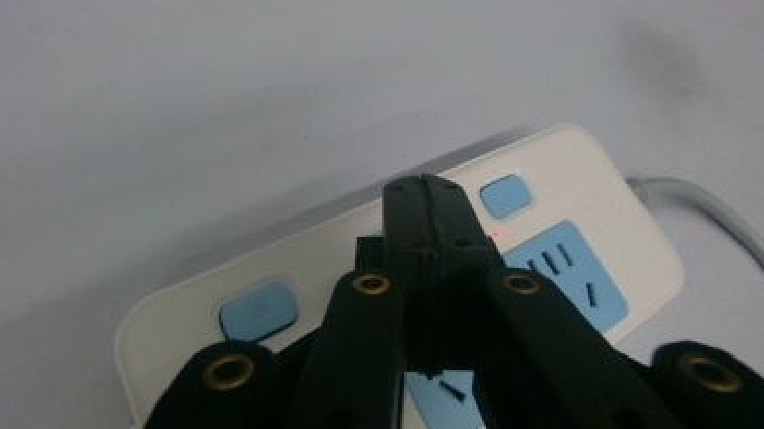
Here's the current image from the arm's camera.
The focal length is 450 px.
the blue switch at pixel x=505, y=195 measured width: 0.4 in
